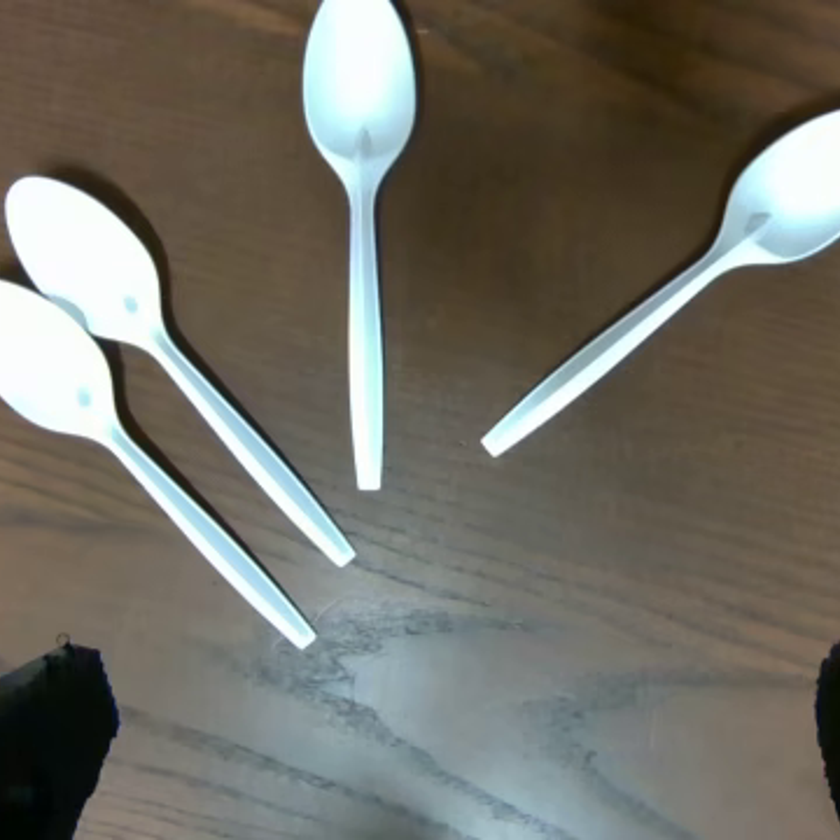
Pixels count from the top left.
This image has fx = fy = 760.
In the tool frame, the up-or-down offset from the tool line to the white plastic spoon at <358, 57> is 7.1 cm up.
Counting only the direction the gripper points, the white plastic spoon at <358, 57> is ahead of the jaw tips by 20.4 cm.
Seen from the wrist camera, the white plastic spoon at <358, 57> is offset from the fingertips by 3.1 cm left.
